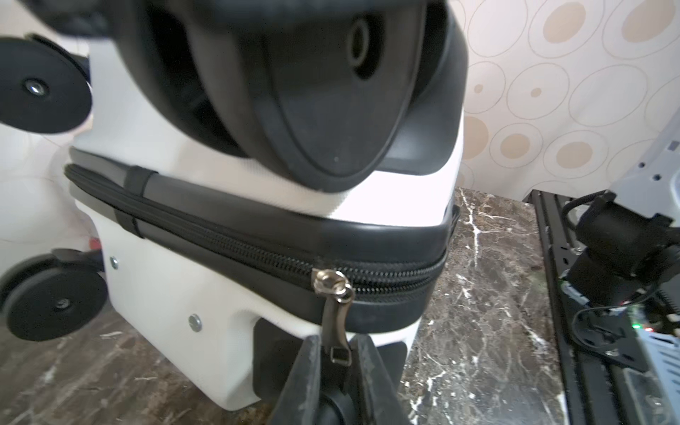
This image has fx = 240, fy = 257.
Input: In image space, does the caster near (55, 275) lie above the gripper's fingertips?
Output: Yep.
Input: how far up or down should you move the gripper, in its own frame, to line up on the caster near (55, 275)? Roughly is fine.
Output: It's 0.04 m down in the gripper's frame.
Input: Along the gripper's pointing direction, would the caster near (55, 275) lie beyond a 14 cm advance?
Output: nope
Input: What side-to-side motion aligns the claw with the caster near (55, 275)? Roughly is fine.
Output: 0.22 m to the left, roughly.
